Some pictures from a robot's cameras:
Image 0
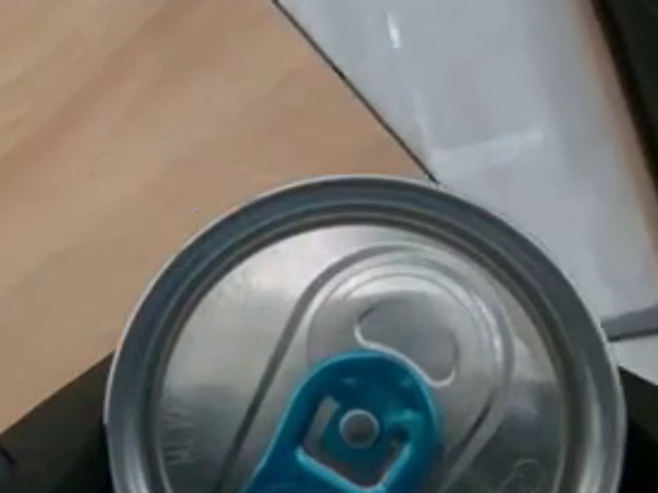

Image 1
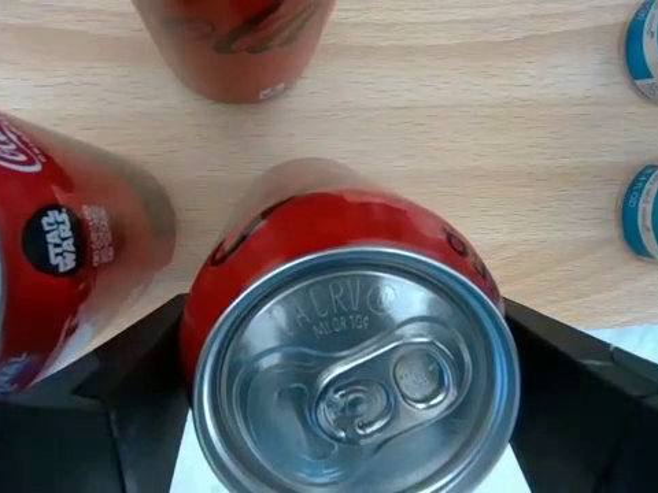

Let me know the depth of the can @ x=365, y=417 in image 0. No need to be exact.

Approx. 78 mm

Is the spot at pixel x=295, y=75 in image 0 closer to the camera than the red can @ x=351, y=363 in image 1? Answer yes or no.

No

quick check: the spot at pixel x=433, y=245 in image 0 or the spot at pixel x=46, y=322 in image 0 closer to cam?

The spot at pixel x=433, y=245 in image 0

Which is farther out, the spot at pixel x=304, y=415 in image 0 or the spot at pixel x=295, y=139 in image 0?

The spot at pixel x=295, y=139 in image 0

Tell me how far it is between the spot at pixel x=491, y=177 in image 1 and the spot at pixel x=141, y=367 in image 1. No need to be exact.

Approx. 180 mm

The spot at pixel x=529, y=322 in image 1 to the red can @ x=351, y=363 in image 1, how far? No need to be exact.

Approx. 38 mm

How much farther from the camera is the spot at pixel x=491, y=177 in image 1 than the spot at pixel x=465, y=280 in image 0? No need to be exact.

127 mm

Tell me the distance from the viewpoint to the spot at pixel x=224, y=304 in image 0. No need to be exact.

Approx. 81 mm

